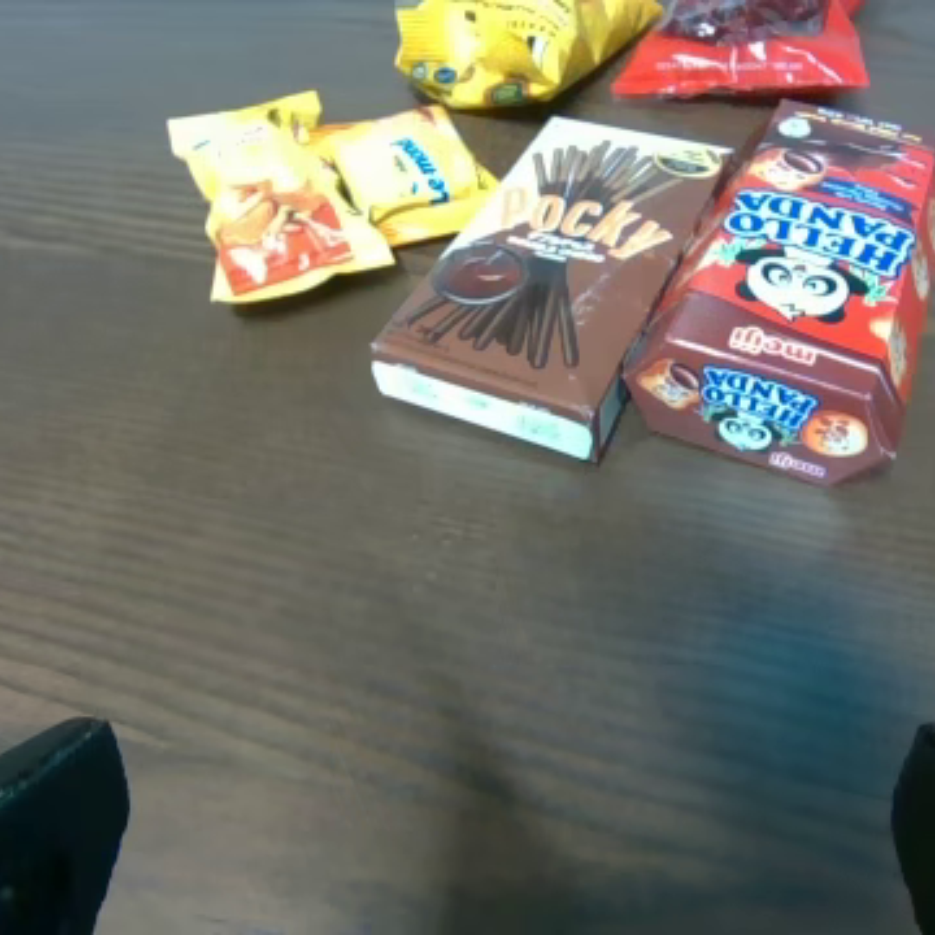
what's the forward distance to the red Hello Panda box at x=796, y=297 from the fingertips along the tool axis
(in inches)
6.9 inches
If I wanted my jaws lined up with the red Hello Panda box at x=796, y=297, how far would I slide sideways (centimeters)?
8.7 centimeters to the right
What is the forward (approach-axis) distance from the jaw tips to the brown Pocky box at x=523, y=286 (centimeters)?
20.5 centimeters
